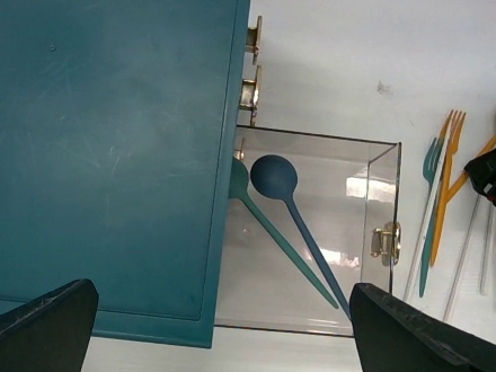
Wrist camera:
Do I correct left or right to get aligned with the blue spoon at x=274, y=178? Should be right.
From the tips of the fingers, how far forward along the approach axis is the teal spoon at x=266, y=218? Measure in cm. About 19.1 cm, forward only.
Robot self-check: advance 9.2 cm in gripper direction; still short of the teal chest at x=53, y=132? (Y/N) Y
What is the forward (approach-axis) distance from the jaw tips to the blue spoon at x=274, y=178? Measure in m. Around 0.207 m to go.
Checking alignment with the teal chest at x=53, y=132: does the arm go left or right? Pretty sure it's left.
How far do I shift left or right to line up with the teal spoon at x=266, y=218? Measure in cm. About 3.0 cm right.
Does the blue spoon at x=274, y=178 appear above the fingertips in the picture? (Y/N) Y.
